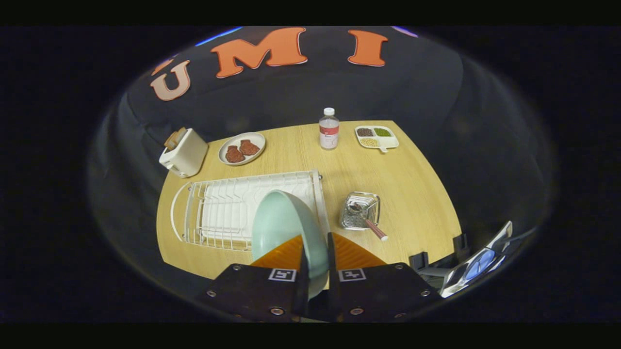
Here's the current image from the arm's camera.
> Under 0.25 metres from the camera, the basket at pixel (356, 215)? Write 1 for yes and 0 for no.
0
> How far back from the lens is the spot at pixel (388, 114)?
0.639 metres
> How far away from the viewer does the dish rack at pixel (218, 213) sit?
0.413 metres
> Can you tell how far the spot at pixel (219, 138) is from the camera?
0.685 metres
> What's the camera's distance to the spot at pixel (416, 255)?
0.317 metres
> How far away from the viewer does the spot at pixel (227, 213) sit?
0.414 metres
